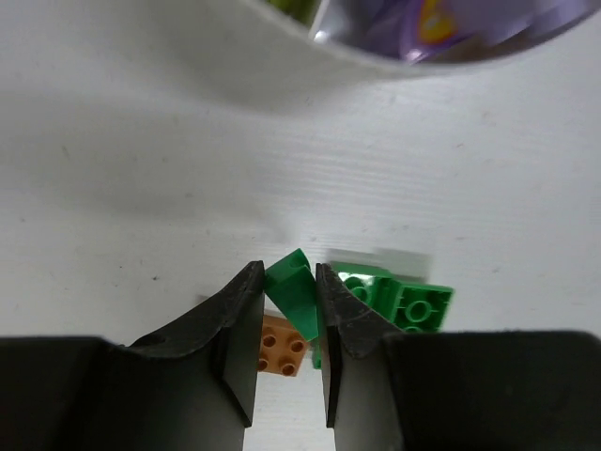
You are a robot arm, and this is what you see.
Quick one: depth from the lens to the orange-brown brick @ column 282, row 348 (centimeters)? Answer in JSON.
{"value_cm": 20.5}
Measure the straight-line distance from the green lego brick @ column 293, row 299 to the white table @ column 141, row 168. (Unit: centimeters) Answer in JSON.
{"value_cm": 9.5}
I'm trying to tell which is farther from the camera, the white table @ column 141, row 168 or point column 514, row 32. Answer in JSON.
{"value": "white table @ column 141, row 168"}
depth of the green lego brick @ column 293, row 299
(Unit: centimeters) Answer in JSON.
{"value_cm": 14.9}
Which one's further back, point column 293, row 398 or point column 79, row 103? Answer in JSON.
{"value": "point column 293, row 398"}
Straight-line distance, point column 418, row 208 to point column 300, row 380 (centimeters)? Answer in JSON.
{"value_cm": 12.6}
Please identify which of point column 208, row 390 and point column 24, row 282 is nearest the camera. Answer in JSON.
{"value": "point column 208, row 390"}
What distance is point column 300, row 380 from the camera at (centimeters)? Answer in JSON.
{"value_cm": 22.7}
